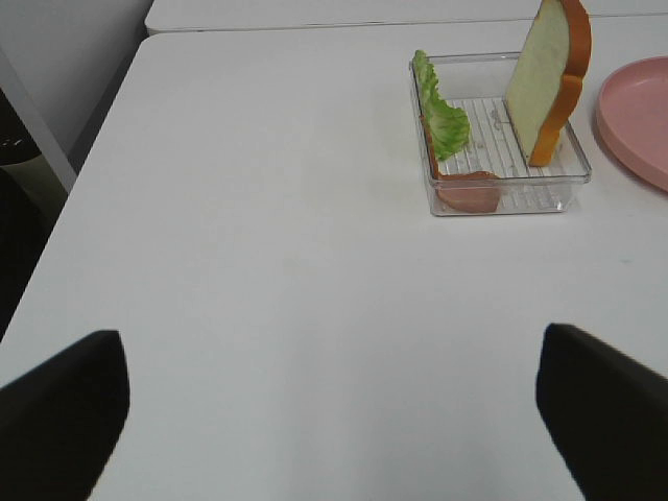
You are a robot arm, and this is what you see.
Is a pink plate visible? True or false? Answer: true
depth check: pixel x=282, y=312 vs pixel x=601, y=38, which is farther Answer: pixel x=601, y=38
